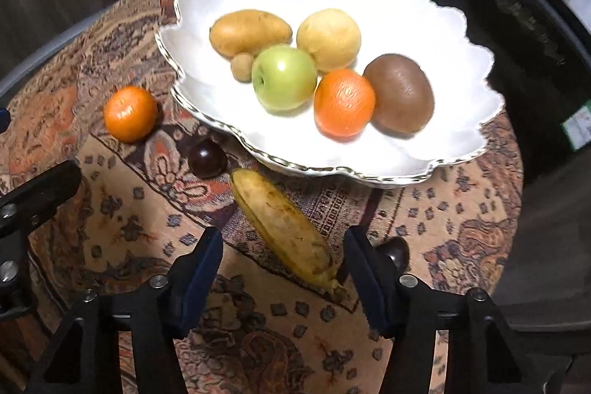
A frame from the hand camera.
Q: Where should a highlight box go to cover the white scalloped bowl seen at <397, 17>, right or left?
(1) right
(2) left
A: 1
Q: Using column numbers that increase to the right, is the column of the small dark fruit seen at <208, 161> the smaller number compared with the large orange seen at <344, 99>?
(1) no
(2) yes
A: 2
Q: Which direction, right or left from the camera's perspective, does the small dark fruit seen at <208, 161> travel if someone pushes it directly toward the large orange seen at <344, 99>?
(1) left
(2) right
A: 2
